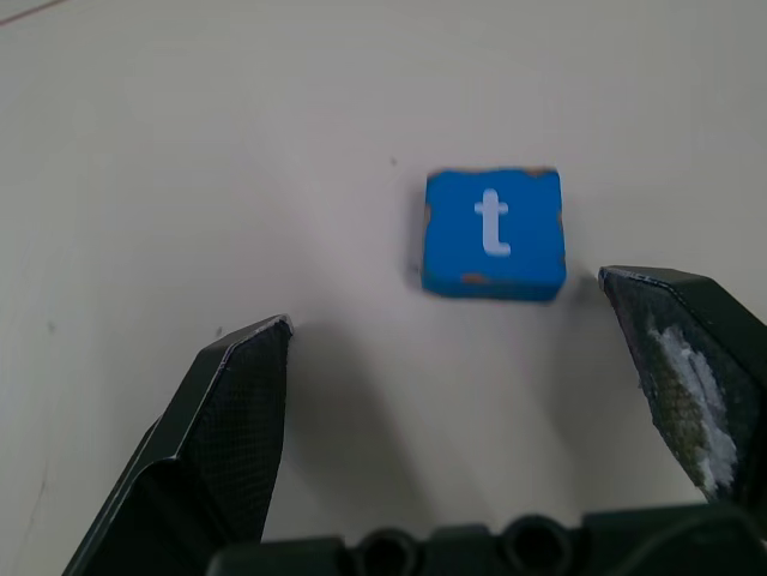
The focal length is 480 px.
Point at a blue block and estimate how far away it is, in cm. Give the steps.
Position in the image: (494, 243)
Edge pixels: (424, 235), (562, 235)
Span in pixels = 562 − 424 = 138 px
Physical span ≈ 2.9 cm
Depth = focal length × physical span / span in pixels = 480 × 2.9 / 138 = 10.1 cm
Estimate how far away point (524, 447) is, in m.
0.09
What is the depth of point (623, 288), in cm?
9.0
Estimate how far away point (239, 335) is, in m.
0.09
